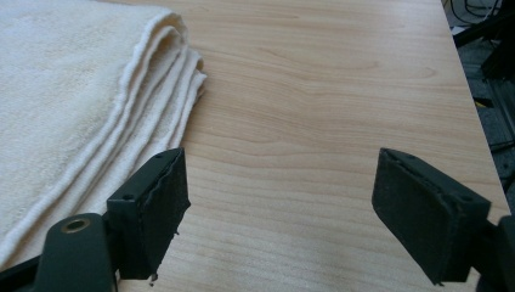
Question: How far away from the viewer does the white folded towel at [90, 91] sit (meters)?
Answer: Looks like 0.141 metres.

